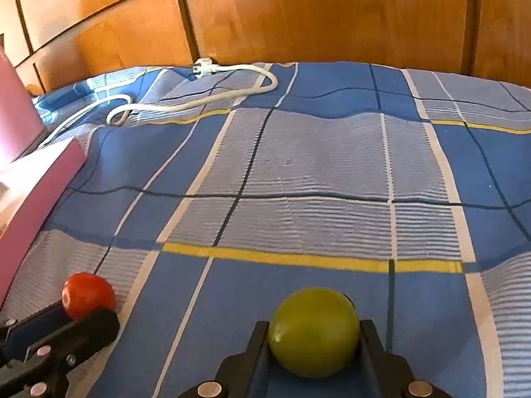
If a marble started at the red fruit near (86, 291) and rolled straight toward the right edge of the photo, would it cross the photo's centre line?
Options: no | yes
yes
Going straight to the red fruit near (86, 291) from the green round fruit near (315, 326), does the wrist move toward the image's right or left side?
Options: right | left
left
